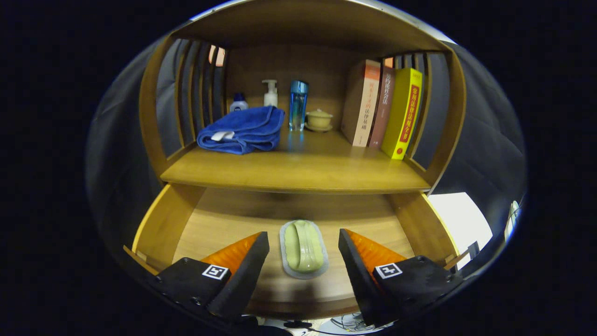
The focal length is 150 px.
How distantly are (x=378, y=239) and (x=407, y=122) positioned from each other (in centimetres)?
31.4

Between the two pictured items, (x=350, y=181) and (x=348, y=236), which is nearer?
(x=348, y=236)

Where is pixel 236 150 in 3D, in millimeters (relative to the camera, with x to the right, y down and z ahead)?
(-137, -56, 295)

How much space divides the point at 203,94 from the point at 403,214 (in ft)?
2.059

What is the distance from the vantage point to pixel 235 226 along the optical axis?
28.1 cm

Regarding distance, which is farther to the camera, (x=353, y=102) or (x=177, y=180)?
(x=353, y=102)

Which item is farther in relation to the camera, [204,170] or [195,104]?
[195,104]

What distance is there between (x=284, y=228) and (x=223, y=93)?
19.94 inches

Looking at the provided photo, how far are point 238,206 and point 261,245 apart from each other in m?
0.233

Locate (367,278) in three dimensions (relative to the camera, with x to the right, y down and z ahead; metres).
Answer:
(0.039, 0.072, 0.064)

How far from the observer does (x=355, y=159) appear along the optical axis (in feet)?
1.042

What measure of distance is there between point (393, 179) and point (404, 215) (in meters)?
0.130

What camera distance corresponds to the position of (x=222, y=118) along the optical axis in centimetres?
32.9

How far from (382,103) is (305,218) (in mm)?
375

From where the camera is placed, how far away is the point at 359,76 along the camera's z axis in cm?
30.5

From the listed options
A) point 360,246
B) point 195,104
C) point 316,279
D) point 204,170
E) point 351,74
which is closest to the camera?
point 360,246

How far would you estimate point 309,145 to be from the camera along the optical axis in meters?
0.367

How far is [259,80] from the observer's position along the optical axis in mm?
399

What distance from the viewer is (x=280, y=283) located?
0.192 metres

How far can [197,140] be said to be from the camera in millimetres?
284

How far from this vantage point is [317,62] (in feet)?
1.212

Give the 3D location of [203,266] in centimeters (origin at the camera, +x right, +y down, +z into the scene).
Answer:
(-6.1, 6.6, 6.2)

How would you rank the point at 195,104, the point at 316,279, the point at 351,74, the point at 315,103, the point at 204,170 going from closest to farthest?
the point at 316,279, the point at 204,170, the point at 195,104, the point at 351,74, the point at 315,103
